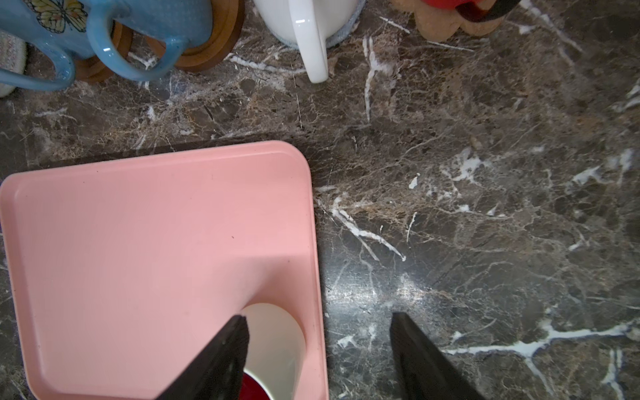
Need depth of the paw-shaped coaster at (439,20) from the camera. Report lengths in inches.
about 7.4 in
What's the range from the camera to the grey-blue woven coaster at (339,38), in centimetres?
about 20.3 cm
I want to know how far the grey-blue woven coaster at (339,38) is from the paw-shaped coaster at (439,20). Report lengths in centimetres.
about 8.4 cm
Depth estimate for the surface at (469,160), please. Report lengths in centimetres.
about 19.8 cm
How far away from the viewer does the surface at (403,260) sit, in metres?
about 0.213 m
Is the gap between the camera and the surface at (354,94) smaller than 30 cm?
yes
